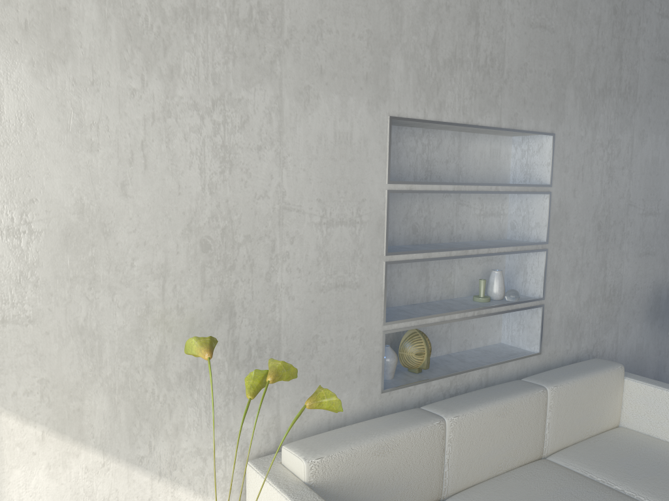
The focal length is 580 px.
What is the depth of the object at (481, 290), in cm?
252.9
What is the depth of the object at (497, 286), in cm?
257.0
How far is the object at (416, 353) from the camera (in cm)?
231.5
